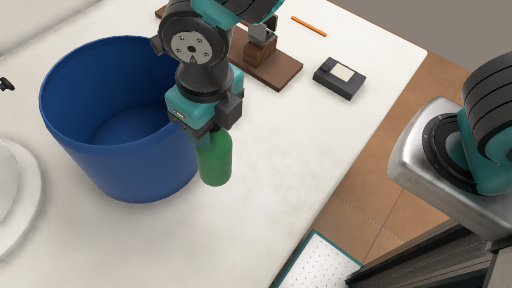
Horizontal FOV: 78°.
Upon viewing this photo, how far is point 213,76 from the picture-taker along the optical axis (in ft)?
1.111

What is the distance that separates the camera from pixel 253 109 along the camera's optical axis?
2.889 feet

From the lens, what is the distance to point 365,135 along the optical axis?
2.828 feet

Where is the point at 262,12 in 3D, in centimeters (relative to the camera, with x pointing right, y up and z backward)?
(0.5, 10.7, -26.0)

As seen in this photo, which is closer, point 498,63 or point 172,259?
point 498,63

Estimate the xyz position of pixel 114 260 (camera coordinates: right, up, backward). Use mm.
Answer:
(-290, -239, -653)

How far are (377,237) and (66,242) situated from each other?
1.387m

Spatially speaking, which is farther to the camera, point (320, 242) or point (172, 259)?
point (320, 242)

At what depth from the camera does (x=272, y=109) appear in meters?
0.885

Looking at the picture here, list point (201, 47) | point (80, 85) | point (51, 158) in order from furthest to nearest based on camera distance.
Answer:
point (51, 158) > point (80, 85) > point (201, 47)

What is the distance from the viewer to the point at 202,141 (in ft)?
1.444

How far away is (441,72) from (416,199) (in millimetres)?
1053

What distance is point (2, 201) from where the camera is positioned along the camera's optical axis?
605 millimetres

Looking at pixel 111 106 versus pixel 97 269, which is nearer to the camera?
pixel 97 269

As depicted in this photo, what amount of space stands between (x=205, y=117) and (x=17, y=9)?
850 millimetres

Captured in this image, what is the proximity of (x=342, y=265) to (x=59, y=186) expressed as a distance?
1125 mm

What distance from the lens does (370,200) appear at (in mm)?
1689

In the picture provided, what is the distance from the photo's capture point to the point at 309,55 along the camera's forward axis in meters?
1.008

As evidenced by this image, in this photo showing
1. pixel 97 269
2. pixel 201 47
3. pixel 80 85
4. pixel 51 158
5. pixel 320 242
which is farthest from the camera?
pixel 320 242

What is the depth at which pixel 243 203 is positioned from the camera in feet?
2.418

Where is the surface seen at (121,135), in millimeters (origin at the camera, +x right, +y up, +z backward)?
(-339, 21, -802)

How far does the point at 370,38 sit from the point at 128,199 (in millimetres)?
899

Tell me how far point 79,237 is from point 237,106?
510 mm
